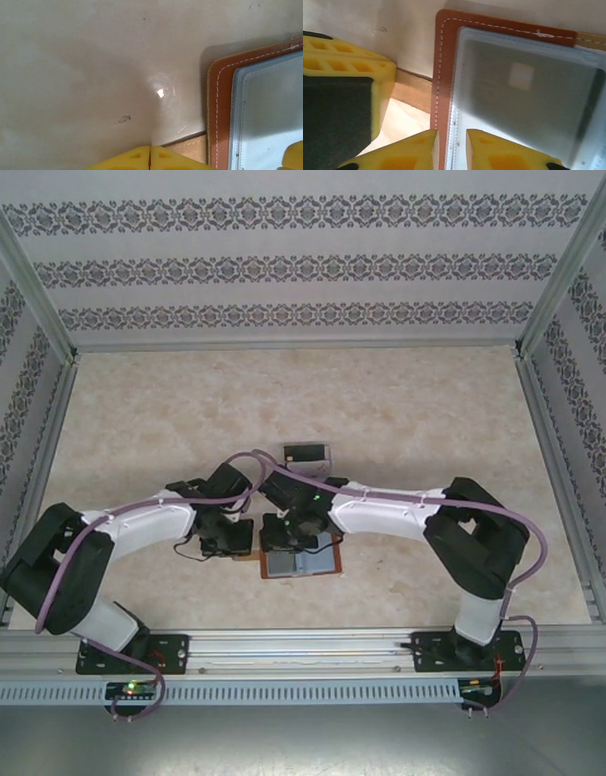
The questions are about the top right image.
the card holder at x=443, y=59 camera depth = 11.1 cm
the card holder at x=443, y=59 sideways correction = 0.5 cm to the left
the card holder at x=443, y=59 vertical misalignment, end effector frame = 2.2 cm up
